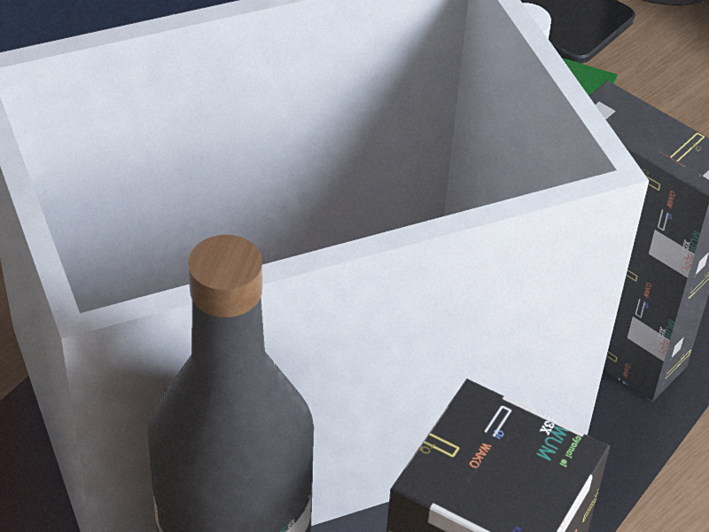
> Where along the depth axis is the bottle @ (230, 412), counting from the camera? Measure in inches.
Roughly 27.5 inches from the viewpoint.
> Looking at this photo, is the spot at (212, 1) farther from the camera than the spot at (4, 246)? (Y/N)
Y.
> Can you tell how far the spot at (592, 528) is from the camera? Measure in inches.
It's about 36.8 inches away.
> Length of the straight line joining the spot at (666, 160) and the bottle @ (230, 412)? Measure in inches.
approx 12.2 inches
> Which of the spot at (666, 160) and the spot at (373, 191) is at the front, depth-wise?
The spot at (666, 160) is nearer the lens.
